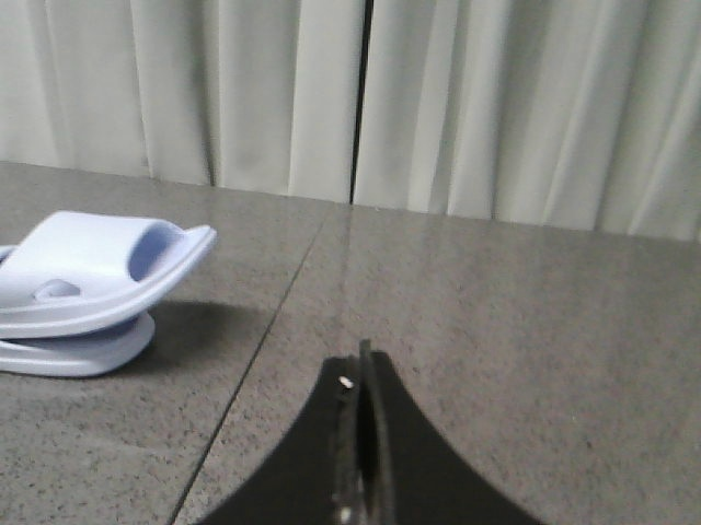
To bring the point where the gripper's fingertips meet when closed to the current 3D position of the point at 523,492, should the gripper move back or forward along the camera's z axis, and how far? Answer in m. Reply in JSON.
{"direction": "forward", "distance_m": 0.203}

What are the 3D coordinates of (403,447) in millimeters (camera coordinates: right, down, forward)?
(8, 28, 78)

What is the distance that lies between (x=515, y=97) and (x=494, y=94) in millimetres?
32

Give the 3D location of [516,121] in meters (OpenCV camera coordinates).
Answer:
(0.215, -0.163, 0.688)

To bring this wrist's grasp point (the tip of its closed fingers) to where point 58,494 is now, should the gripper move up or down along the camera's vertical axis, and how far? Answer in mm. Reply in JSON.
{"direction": "down", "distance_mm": 101}

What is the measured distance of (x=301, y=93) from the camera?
0.697 meters

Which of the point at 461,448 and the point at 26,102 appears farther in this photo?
the point at 26,102

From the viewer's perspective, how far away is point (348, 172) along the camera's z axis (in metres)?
0.733

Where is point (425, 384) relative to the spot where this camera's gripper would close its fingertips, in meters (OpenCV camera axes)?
(0.055, 0.068, 0.285)

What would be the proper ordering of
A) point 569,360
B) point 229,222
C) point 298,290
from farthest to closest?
point 229,222 → point 298,290 → point 569,360

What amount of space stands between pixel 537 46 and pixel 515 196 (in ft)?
0.618

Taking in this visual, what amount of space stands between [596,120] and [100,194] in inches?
24.73

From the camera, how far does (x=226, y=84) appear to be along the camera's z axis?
69.9cm

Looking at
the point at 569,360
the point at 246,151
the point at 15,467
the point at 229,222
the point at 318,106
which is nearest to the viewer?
the point at 15,467

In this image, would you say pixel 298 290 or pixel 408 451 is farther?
pixel 298 290

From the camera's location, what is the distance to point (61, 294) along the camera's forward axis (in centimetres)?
35.3

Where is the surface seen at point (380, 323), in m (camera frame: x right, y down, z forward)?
(0.029, 0.064, 0.472)

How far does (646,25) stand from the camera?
61.5 centimetres

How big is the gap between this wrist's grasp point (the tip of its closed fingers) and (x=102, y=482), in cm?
25.3

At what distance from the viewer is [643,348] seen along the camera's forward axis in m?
0.467

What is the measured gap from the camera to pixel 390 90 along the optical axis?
676 mm

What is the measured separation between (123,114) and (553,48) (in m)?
0.561

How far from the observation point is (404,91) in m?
0.680

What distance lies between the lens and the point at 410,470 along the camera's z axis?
0.072m

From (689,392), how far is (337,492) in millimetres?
446

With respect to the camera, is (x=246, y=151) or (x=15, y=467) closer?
(x=15, y=467)

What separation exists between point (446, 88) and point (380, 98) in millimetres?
82
